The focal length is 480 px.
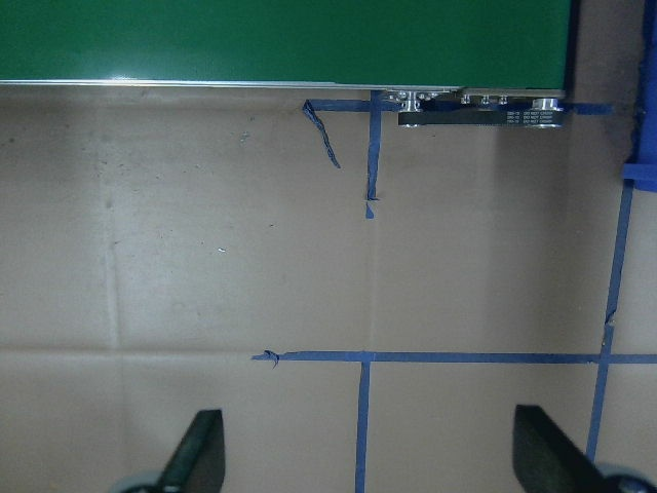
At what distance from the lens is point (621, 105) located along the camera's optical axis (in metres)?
0.431

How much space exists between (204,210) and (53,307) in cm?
17.9

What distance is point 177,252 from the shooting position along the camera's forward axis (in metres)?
0.454

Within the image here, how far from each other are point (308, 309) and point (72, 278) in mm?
228

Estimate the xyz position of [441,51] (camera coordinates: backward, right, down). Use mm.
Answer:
(-353, 82, -144)

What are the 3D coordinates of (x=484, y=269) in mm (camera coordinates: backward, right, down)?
(-461, 148, 22)

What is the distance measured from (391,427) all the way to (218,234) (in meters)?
0.264

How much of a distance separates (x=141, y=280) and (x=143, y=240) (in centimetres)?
3.9

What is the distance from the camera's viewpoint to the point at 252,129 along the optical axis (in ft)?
1.416

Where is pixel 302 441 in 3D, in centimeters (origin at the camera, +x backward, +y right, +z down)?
(-49.5, -2.9, 20.2)

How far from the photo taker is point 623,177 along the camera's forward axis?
0.429m

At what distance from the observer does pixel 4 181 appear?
0.437m

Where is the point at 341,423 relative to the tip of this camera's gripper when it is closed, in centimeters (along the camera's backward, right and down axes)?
(-33.2, -0.1, 12.5)

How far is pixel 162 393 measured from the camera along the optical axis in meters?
0.483

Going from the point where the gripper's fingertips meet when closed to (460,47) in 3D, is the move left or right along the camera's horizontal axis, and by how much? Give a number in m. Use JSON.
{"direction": "right", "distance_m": 0.084}

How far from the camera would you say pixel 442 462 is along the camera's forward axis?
1.646 feet

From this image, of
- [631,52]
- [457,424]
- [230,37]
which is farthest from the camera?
[457,424]

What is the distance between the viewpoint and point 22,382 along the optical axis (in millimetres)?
478

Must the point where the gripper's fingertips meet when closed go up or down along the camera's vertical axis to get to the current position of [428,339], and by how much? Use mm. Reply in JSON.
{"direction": "down", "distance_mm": 35}

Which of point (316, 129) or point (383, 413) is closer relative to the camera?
point (316, 129)

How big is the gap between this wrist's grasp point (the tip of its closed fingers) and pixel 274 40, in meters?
0.287

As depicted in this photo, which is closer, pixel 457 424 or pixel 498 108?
pixel 498 108

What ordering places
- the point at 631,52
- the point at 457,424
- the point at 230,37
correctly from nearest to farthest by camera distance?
1. the point at 230,37
2. the point at 631,52
3. the point at 457,424

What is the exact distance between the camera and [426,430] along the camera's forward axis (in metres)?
0.494

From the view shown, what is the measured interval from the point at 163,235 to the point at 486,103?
0.305 meters

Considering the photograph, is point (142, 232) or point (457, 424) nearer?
point (142, 232)

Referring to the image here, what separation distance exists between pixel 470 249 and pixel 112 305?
0.350 m
